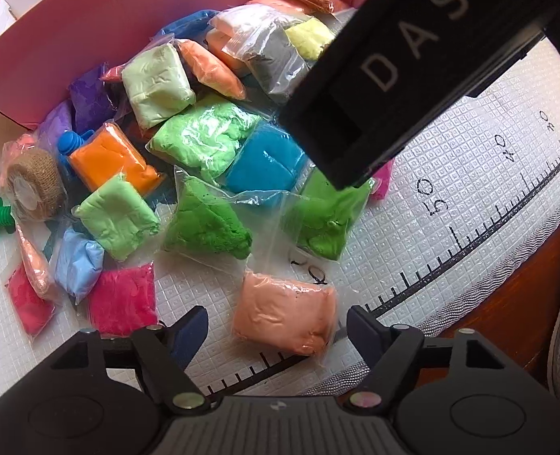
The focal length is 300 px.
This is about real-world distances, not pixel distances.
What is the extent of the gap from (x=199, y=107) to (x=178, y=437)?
18.5 cm

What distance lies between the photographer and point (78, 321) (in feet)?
0.57

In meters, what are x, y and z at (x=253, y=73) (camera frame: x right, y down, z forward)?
(-0.017, -0.102, 0.180)

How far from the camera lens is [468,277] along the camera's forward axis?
0.593 feet

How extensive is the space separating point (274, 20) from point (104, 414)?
0.23 metres

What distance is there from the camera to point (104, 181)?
0.536 ft

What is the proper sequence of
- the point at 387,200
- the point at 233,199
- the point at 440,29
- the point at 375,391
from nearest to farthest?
the point at 440,29 < the point at 375,391 < the point at 233,199 < the point at 387,200

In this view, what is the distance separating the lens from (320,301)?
168mm

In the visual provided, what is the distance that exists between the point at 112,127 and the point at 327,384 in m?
0.21

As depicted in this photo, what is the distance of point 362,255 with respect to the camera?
18.5 centimetres

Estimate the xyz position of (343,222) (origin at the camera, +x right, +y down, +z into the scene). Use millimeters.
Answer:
(35, -3, 166)

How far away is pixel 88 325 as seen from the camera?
17.4 cm

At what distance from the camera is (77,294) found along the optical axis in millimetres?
152

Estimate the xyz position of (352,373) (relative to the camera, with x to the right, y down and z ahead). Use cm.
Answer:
(4.6, 9.1, 16.9)

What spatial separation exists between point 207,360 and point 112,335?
65mm

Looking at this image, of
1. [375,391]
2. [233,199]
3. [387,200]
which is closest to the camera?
[375,391]

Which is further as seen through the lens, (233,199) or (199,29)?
(199,29)

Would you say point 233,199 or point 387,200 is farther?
point 387,200

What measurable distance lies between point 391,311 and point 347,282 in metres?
0.04

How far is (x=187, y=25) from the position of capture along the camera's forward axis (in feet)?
0.62

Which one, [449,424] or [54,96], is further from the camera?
[54,96]

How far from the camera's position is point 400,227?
18.8 centimetres

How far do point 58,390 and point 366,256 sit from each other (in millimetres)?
174
